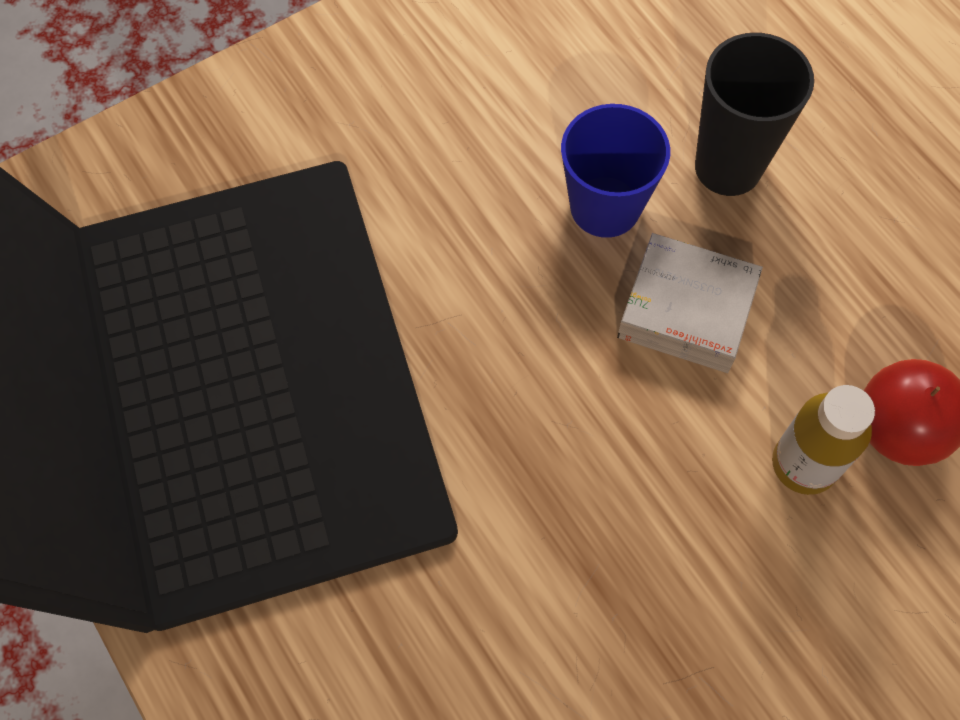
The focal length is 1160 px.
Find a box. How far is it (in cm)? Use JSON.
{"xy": [690, 303], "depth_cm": 79.8}
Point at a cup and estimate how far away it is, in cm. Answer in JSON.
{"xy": [751, 90], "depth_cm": 83.0}
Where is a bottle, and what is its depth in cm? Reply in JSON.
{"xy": [824, 440], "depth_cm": 70.0}
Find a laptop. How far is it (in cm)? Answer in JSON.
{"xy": [203, 405], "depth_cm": 78.6}
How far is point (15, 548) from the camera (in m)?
0.609
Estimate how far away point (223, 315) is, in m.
0.813
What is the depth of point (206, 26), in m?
1.821
